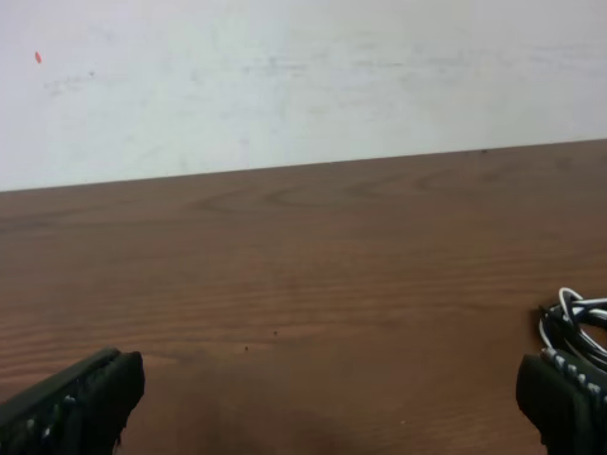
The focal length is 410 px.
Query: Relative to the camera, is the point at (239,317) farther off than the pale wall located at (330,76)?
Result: no
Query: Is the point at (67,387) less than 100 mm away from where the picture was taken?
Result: yes
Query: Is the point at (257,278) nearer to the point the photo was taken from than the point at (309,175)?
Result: yes
